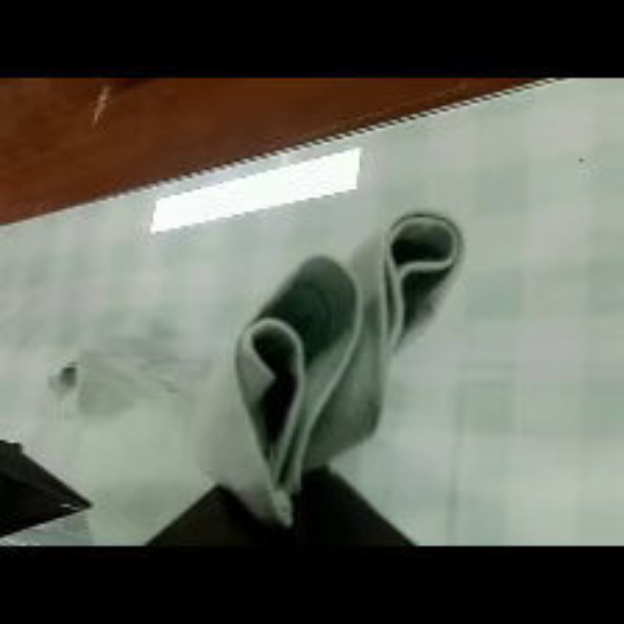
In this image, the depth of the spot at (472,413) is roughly 40.7 cm.
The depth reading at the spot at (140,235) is 65.6 cm.
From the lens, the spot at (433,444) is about 41.8 cm away.
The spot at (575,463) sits 36.7 cm from the camera.
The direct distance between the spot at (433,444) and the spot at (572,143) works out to 21.4 cm.
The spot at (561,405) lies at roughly 37.8 cm from the camera.
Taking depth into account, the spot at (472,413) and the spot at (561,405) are 5.3 cm apart.
